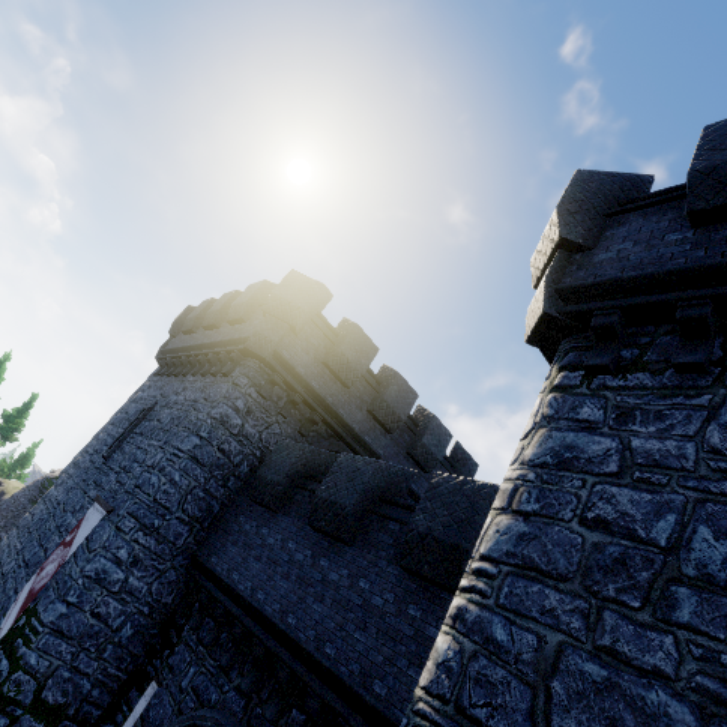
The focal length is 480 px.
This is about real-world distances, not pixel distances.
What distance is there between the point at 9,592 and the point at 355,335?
1293 cm

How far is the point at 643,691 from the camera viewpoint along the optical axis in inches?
164

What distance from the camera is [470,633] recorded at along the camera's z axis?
5.29 m

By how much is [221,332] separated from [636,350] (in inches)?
580

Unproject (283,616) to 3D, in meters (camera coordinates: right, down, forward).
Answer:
(-1.68, 5.09, 10.17)

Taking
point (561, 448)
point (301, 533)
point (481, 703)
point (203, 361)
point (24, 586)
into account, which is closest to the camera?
point (481, 703)

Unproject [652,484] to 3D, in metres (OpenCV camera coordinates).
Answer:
(2.89, 1.19, 5.19)

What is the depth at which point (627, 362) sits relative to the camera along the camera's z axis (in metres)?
6.38

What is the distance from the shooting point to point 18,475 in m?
53.2

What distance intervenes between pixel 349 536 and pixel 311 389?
643cm

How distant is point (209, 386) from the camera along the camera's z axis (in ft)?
52.4

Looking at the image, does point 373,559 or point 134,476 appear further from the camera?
point 134,476

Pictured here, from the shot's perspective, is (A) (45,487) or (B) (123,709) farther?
(A) (45,487)

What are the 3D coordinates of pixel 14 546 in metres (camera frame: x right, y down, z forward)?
(-12.55, 6.49, 17.07)

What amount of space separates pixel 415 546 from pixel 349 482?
98.0 inches

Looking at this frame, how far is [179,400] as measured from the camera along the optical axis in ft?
55.8

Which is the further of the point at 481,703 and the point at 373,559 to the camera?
the point at 373,559

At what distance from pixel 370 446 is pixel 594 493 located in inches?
483

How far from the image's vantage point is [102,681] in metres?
12.4

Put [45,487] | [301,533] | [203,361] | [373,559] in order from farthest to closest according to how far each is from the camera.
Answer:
1. [45,487]
2. [203,361]
3. [301,533]
4. [373,559]

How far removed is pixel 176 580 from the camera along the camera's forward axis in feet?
44.5

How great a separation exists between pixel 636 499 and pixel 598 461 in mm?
594

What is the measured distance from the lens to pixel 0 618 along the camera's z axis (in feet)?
43.4
